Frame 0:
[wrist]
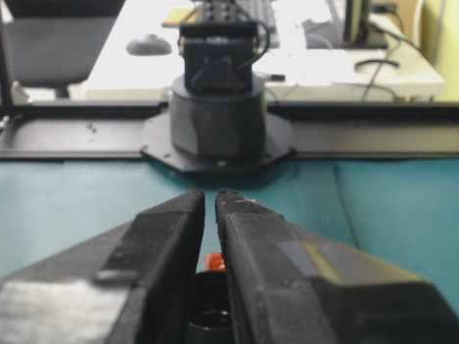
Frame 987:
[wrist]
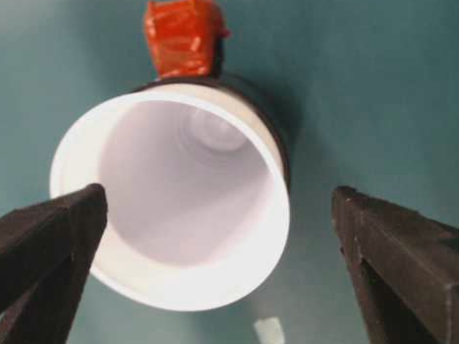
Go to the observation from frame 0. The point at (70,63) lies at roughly 6.1 feet from the camera.
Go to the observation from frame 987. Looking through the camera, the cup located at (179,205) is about 0.8 feet away.
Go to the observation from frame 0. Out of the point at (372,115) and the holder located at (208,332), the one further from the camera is the point at (372,115).
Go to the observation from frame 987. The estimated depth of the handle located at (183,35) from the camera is 0.7 feet.
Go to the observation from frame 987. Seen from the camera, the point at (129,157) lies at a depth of 0.8 feet.
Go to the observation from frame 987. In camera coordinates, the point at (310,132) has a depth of 0.9 feet.
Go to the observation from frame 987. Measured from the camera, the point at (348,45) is 0.9 feet away.
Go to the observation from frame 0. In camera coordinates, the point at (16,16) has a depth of 7.4 feet.
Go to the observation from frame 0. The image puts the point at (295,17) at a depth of 5.0 feet.
